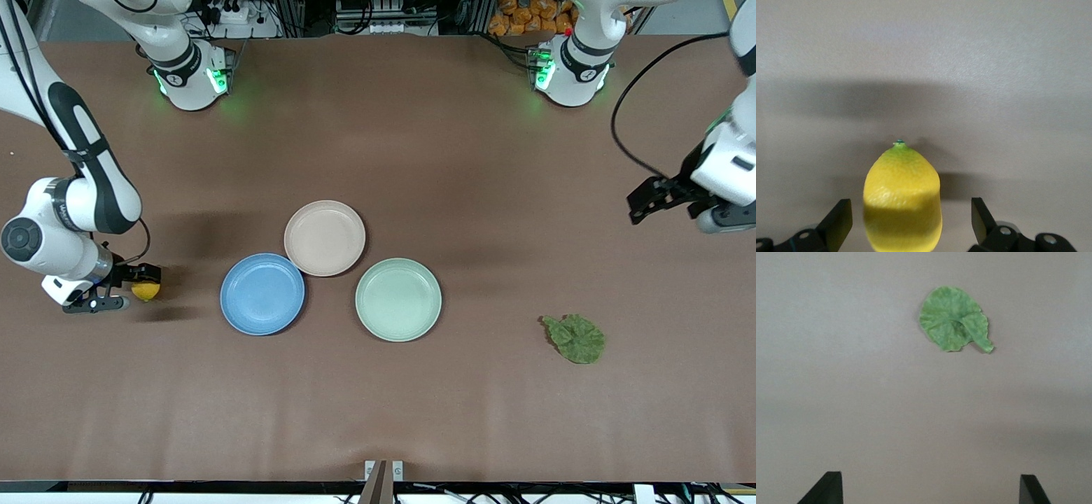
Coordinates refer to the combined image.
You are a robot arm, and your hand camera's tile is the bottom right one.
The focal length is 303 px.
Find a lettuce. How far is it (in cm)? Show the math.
Location: (954, 329)
Edge pixels: (928, 295), (984, 351)
Apparent span = sqrt((984 - 928)^2 + (351 - 295)^2) = 79 px
True span ≈ 14.2 cm
Depth = focal length * true span / apparent span = 303 * 14.2 / 79 = 54.5 cm
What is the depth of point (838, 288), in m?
0.549
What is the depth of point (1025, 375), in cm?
55.7
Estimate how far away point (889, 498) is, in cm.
57.6
